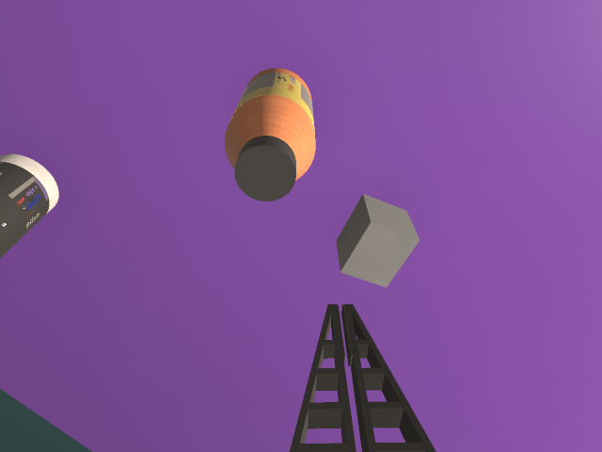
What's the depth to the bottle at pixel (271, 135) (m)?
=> approx. 0.197 meters
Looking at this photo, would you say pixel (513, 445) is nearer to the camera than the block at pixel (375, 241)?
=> no
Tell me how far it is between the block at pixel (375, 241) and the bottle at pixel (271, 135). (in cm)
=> approx. 14.2 centimeters
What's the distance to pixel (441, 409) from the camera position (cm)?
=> approx. 50.1 centimeters
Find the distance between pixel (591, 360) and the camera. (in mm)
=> approx. 450 millimeters
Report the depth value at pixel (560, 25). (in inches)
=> approx. 10.4 inches
